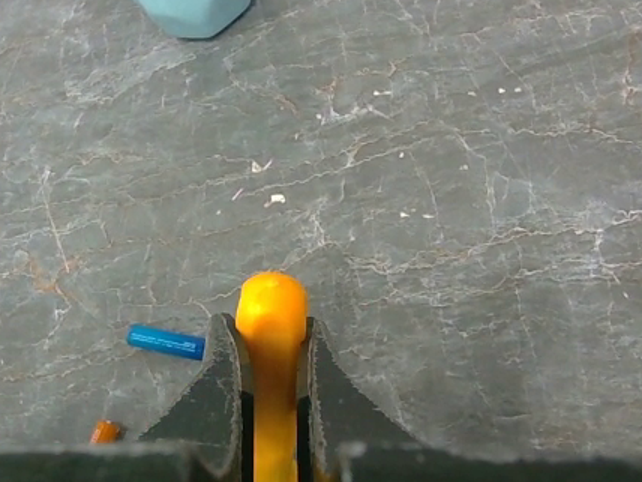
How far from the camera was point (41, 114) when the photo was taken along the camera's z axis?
38.3cm

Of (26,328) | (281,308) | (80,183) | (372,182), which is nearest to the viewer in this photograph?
(281,308)

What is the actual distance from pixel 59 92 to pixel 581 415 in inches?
14.23

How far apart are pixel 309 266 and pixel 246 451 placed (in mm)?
172

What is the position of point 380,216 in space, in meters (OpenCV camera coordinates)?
(0.027, -0.011, 0.269)

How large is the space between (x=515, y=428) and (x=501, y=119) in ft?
0.457

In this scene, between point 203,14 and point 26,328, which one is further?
point 203,14

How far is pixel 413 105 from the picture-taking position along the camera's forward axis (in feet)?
0.964

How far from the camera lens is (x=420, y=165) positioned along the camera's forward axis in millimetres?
276

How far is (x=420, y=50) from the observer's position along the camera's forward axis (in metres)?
0.309

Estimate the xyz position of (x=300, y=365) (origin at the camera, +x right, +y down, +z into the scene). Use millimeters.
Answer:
(-4, 26, 123)

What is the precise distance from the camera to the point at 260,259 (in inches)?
10.91

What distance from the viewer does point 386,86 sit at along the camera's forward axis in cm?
30.5

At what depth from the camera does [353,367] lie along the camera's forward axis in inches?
9.39

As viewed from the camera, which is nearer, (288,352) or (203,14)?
(288,352)

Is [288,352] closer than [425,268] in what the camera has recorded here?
Yes

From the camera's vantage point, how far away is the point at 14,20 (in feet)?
1.485

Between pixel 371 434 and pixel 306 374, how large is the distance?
3.1 cm

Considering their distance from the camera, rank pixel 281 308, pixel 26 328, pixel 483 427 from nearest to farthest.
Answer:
pixel 281 308, pixel 483 427, pixel 26 328

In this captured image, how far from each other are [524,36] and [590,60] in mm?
34

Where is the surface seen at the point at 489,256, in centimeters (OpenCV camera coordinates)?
(6.9, 0.6, 24.5)

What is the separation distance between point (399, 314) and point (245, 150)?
0.127 meters

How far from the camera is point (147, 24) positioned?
394mm
